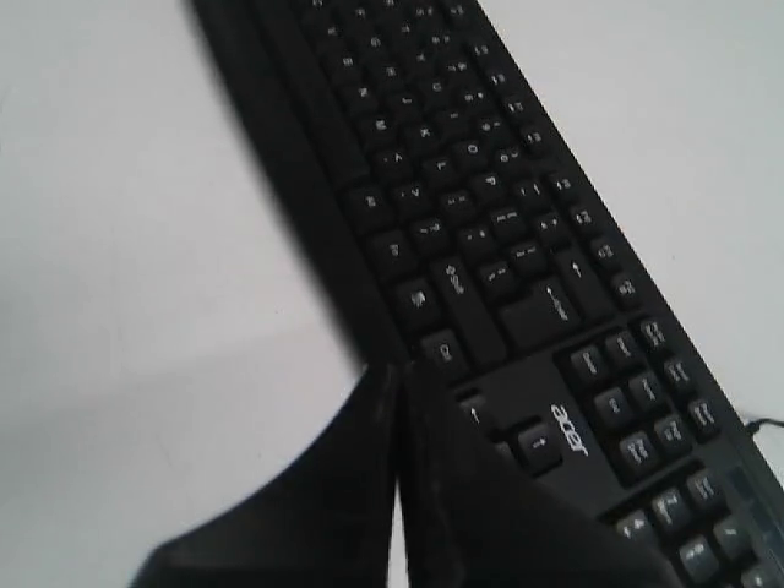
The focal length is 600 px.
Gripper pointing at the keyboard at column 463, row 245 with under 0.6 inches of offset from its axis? No.
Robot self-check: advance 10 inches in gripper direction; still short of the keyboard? No.
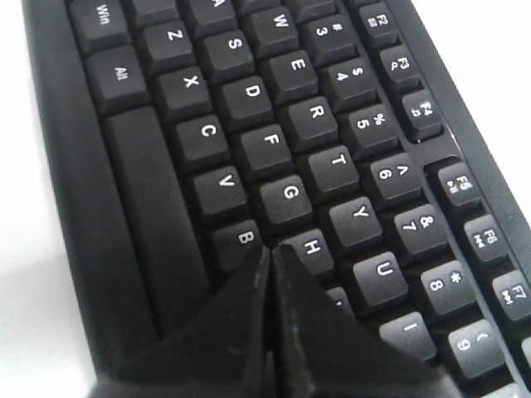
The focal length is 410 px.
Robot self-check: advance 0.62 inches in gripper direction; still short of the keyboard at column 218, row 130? Yes.
